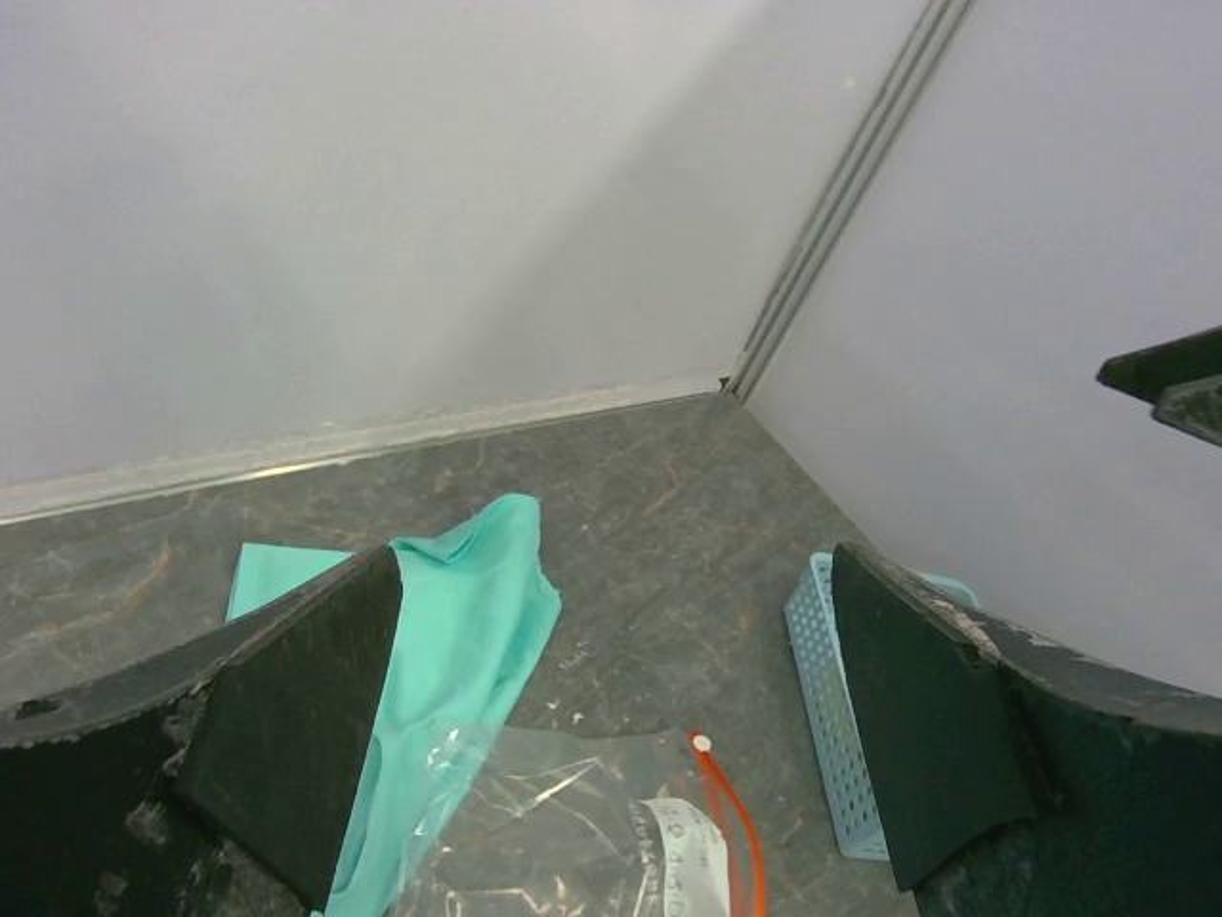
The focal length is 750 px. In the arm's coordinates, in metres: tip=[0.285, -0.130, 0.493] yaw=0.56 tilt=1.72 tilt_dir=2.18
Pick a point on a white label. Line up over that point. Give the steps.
White label: pixel (694, 845)
Where the gripper would land: below the picture
Gap right in the picture ≈ 0.176 m
Gap up in the picture ≈ 0.106 m
Picture right, in the arm's axes = (cos(yaw), sin(yaw)) = (cos(0.56), sin(0.56)) = (0.847, 0.531)
Picture up, in the arm's axes = (-sin(yaw), cos(yaw)) = (-0.531, 0.847)
Move = gap right * picture right + gap up * picture up = 0.176 * (0.847, 0.531) + 0.106 * (-0.531, 0.847) = (0.093, 0.183) m
New position = tip + move = (0.285, -0.130) + (0.093, 0.183) = (0.378, 0.053) m
Length of the move = sqrt(0.093^2 + 0.183^2) = 0.205 m
Lined up already (within 0.02 m)? 0.205 >= 0.02, so no
